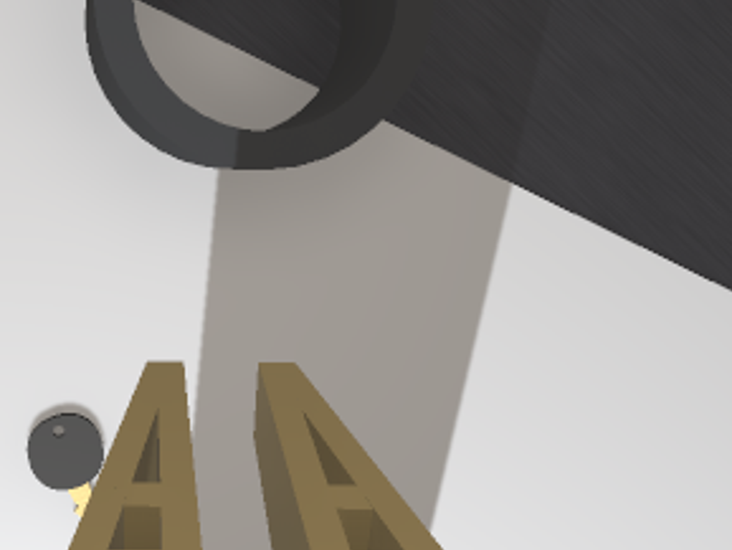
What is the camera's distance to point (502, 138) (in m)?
0.340

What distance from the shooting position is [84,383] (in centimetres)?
29.6

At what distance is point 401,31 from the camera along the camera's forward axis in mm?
270

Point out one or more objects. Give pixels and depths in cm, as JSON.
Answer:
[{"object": "key", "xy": [67, 454], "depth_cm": 29.4}]

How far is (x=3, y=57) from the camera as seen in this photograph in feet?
0.899

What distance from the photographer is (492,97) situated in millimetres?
336
